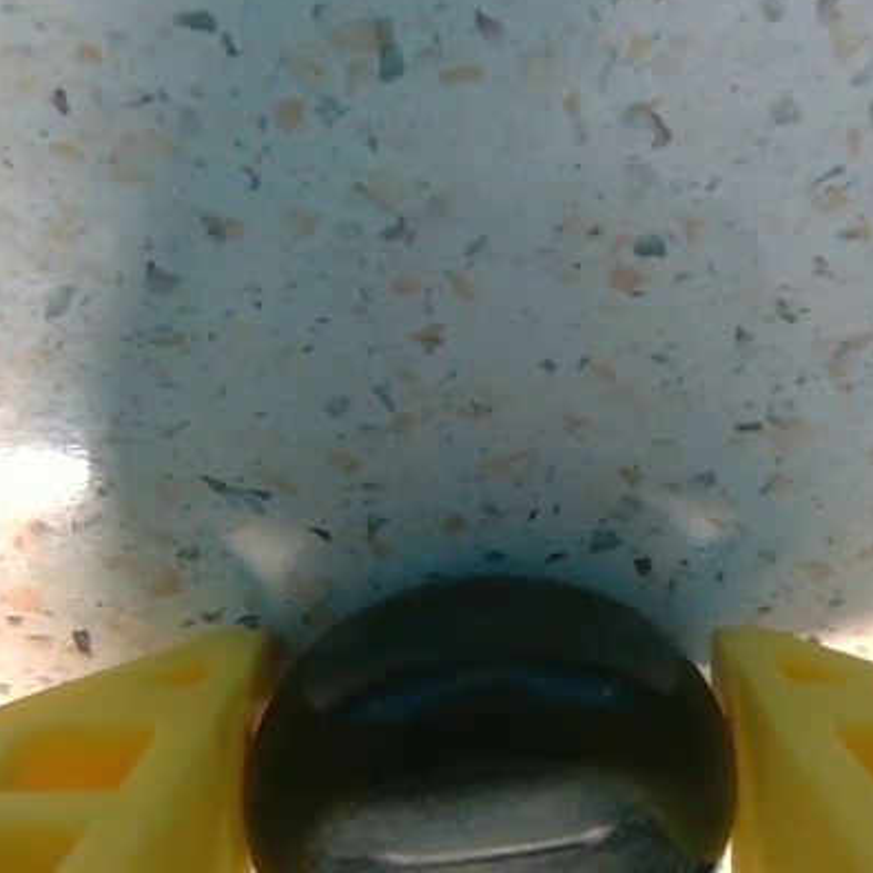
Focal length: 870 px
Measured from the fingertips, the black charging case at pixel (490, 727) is 1.8 centimeters away.
